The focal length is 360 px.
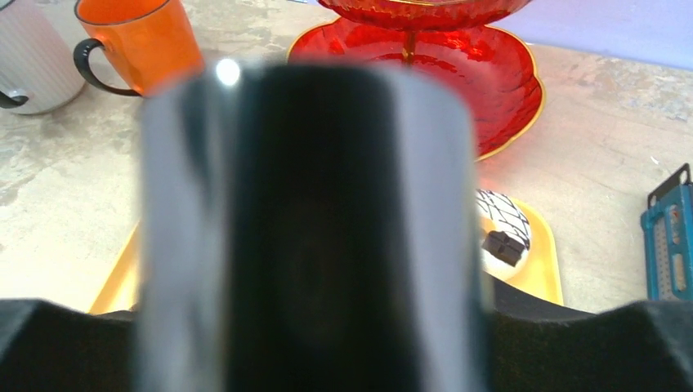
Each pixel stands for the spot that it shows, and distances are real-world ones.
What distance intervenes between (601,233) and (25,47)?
0.513 metres

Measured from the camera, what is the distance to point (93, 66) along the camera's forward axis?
1.329 feet

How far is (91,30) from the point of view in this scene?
302 millimetres

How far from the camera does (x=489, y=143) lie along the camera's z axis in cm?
28.2

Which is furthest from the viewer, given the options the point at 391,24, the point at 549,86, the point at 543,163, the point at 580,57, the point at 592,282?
the point at 580,57

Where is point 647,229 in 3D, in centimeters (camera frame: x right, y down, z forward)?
(21.8, 2.1, 25.9)

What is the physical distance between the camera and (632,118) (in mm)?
330

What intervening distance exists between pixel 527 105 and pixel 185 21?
32.7cm

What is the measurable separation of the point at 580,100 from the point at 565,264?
7.32 inches

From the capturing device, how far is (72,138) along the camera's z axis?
342 mm

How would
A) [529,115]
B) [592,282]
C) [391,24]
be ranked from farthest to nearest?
[529,115], [592,282], [391,24]

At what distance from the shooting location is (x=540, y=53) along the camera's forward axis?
387 millimetres

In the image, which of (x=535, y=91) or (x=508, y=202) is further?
(x=535, y=91)

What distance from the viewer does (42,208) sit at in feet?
0.973

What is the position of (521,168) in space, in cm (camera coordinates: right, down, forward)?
(14.4, -2.8, 30.2)

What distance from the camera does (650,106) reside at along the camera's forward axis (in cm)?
33.7

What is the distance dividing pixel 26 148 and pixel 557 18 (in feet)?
1.890

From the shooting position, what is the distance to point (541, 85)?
299 millimetres

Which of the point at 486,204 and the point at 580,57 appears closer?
the point at 486,204

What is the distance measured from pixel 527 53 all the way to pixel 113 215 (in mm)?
387

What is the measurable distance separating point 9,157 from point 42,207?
0.084 metres

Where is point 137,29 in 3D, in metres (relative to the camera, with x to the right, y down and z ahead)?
(-0.187, -0.149, 0.304)

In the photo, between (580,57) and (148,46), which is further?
(580,57)
